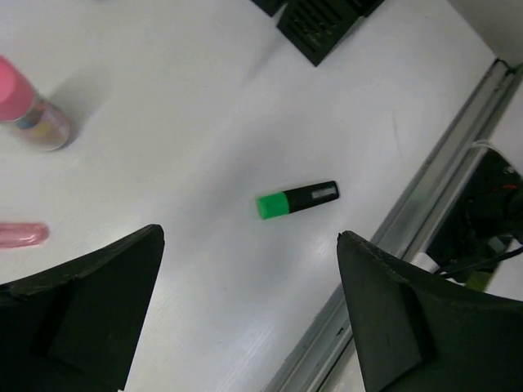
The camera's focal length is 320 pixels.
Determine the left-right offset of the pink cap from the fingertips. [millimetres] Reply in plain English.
That's 168 mm to the left.
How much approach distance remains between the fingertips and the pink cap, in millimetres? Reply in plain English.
Around 117 mm forward.
